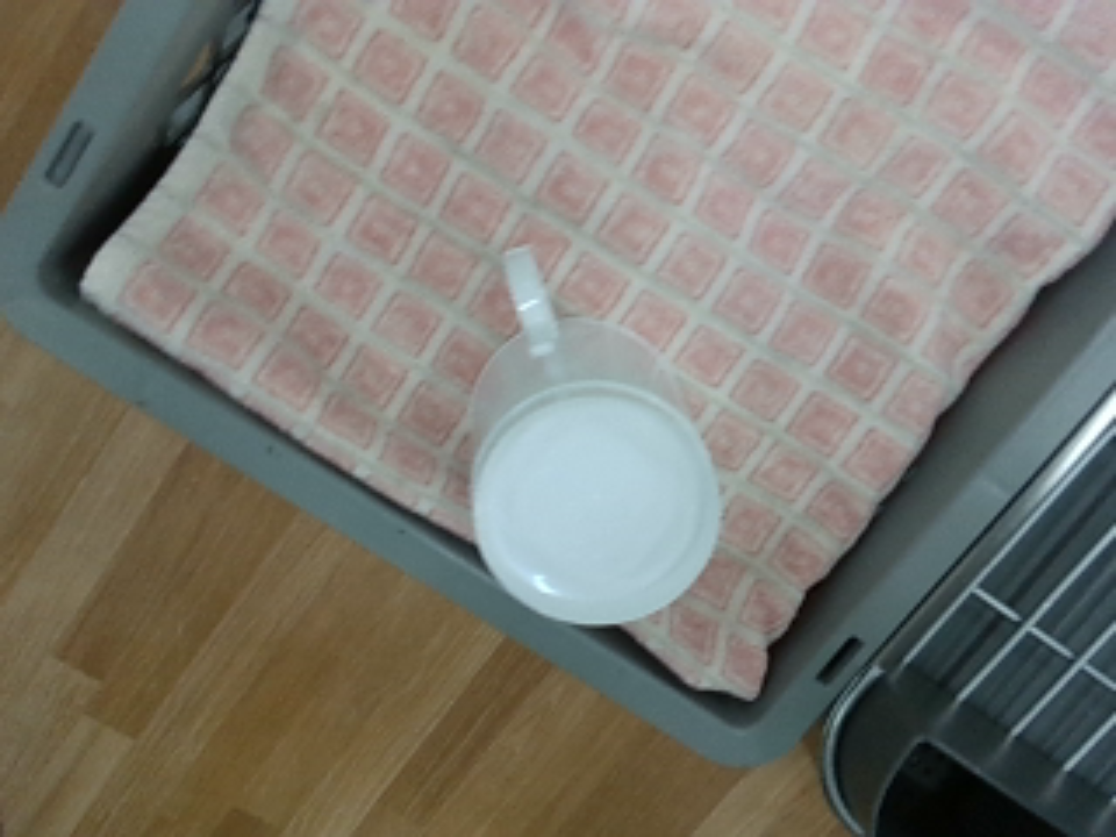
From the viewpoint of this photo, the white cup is 28.2 cm away.
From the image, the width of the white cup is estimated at 5.9 cm.
